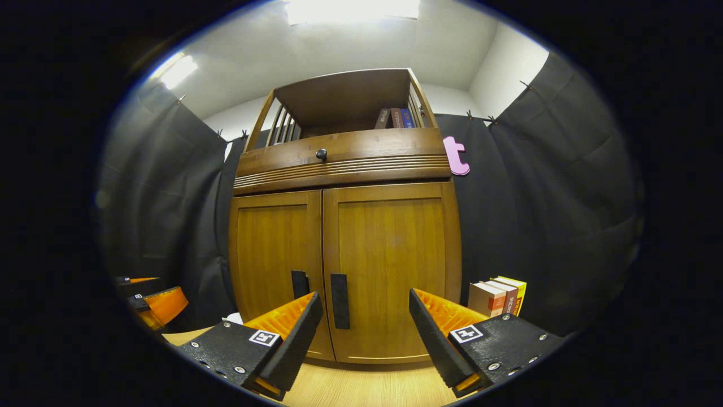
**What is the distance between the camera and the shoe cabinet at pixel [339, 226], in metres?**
Measured from the camera, the shoe cabinet at pixel [339, 226] is 0.373 m away.

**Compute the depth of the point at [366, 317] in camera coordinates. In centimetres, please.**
The distance from the camera to the point at [366, 317] is 32.5 cm.

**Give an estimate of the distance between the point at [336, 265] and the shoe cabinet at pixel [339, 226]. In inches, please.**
The vector from the point at [336, 265] to the shoe cabinet at pixel [339, 226] has a length of 3.7 in.

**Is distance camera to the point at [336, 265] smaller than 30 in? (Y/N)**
Y

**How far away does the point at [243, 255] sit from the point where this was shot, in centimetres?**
In camera coordinates, the point at [243, 255] has a depth of 38.2 cm.

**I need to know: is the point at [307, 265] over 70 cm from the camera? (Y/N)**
N

